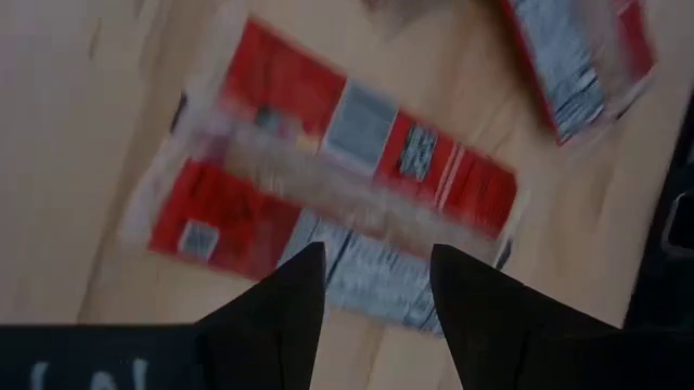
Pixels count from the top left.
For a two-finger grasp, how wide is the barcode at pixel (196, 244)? 1.3 centimeters
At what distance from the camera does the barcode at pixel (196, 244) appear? 14.7 centimeters
